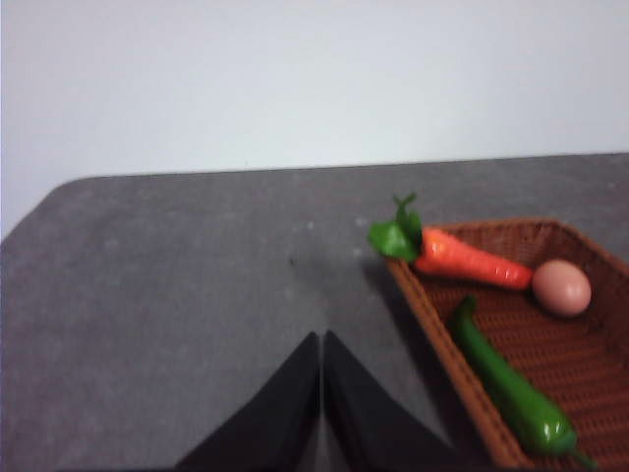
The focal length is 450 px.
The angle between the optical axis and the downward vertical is 60°.
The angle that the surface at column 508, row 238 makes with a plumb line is 16°.
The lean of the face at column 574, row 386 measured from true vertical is 88°.
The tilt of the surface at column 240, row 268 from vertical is 90°.
